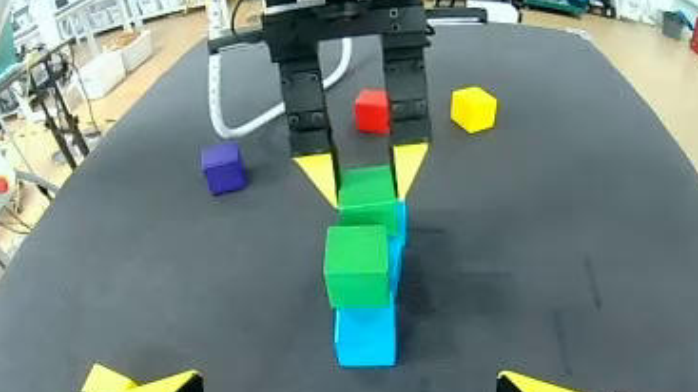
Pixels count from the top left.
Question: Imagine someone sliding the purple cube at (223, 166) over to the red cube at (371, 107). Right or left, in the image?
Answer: Right.

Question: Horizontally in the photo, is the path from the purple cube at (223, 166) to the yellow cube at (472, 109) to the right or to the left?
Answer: Right.

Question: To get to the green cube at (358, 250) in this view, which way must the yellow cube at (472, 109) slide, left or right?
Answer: Left.

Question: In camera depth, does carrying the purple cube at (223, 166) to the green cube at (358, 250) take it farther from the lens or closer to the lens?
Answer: Closer.

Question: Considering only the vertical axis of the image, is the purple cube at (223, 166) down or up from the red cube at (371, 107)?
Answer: Down.

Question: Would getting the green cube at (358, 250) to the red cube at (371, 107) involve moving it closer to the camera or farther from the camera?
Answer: Farther.

